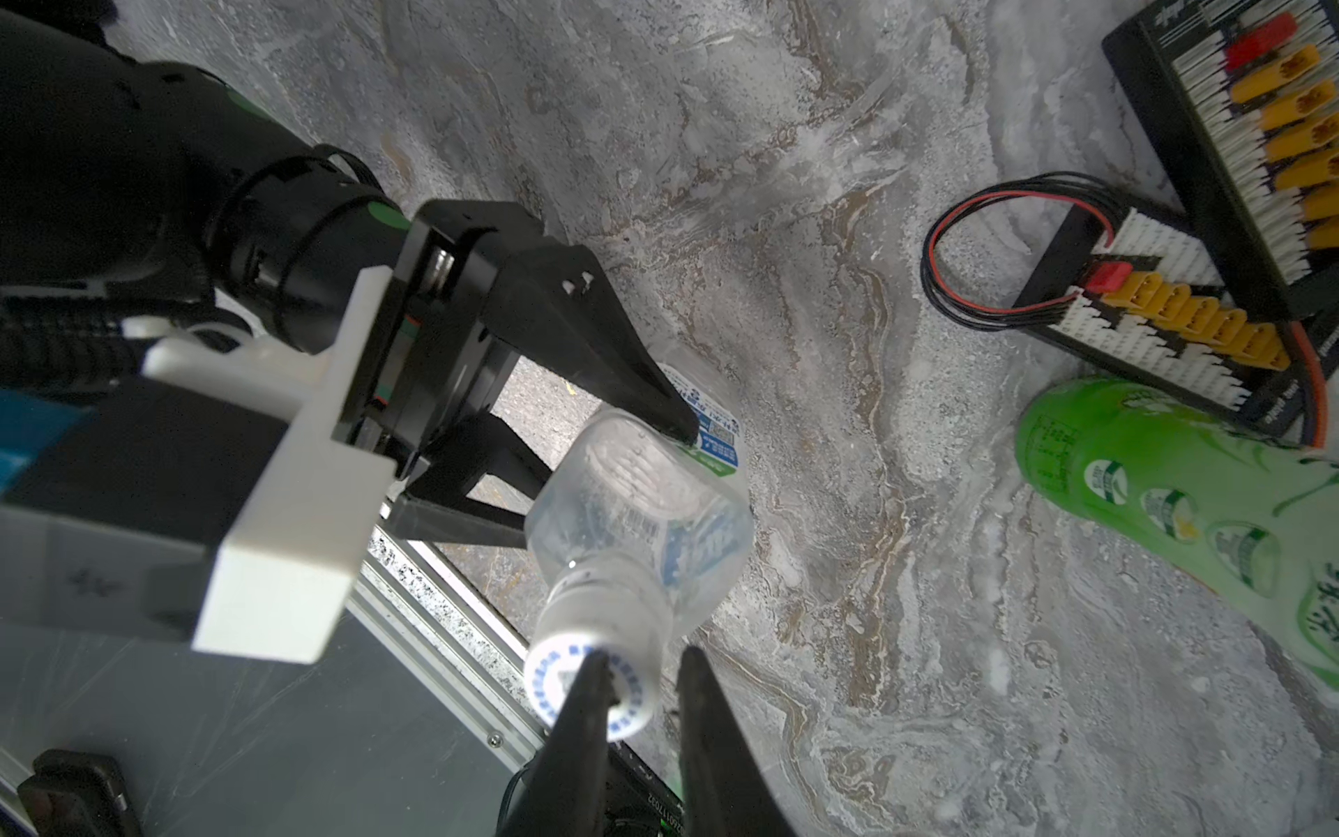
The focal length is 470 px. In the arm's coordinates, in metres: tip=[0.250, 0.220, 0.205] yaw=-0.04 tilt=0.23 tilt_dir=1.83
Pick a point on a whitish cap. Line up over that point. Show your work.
Whitish cap: at (552, 678)
Going straight down, the gripper lands at: (652, 672)
Error right in the image ≈ -0.020 m
Error up in the image ≈ -0.002 m
Image right, in the arm's axes = (cos(yaw), sin(yaw)) = (cos(-0.04), sin(-0.04)) = (0.999, -0.040)
Image up, in the arm's axes = (-sin(yaw), cos(yaw)) = (0.040, 0.999)
Move = error right × image right + error up × image up = -0.020 × (0.999, -0.040) + (-0.002) × (0.040, 0.999) = (-0.020, -0.001) m
New position = tip + move = (0.250, 0.220) + (-0.020, -0.001) = (0.230, 0.219) m
Length of the move = √((-0.020)² + (-0.001)²) = 0.02002 m
Already lined up (within 0.02 m)? 0.02002 ≥ 0.02, so no
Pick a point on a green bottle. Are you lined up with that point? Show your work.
Green bottle: at (1159, 507)
Going straight down, the gripper lands at: (652, 672)
Error right in the image ≈ 0.191 m
Error up in the image ≈ -0.004 m
Image right, in the arm's axes = (cos(yaw), sin(yaw)) = (cos(-0.04), sin(-0.04)) = (0.999, -0.040)
Image up, in the arm's axes = (-sin(yaw), cos(yaw)) = (0.040, 0.999)
Move = error right × image right + error up × image up = 0.191 × (0.999, -0.040) + (-0.004) × (0.040, 0.999) = (0.191, -0.012) m
New position = tip + move = (0.250, 0.220) + (0.191, -0.012) = (0.441, 0.208) m
Length of the move = √(0.191² + (-0.012)²) = 0.191 m
Lined up (within 0.02 m)? 0.191 ≥ 0.02, so no
